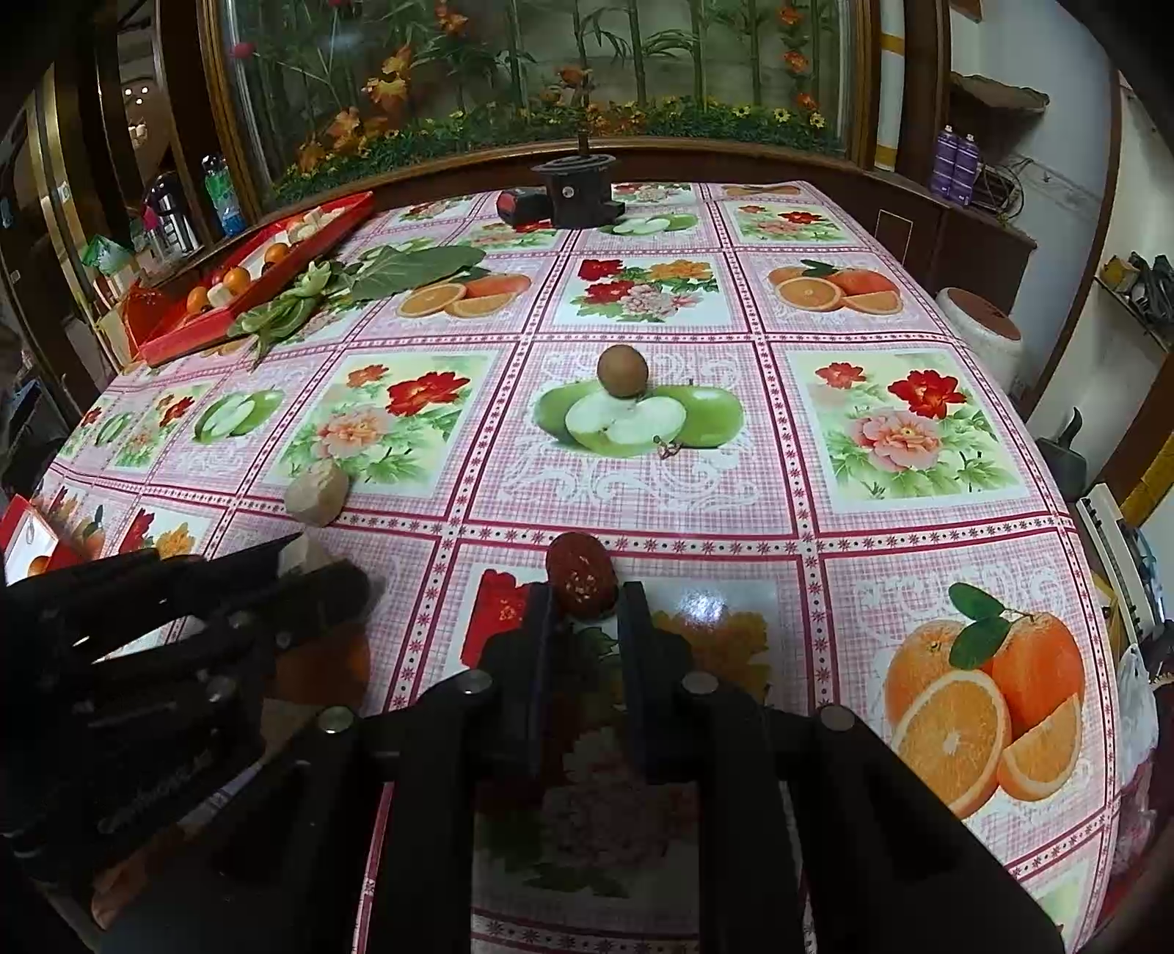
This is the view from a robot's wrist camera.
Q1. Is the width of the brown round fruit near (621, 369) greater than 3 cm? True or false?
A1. false

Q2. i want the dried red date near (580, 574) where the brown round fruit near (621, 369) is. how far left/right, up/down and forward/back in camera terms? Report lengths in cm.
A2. 1.6 cm right; 6.8 cm up; 4.6 cm forward

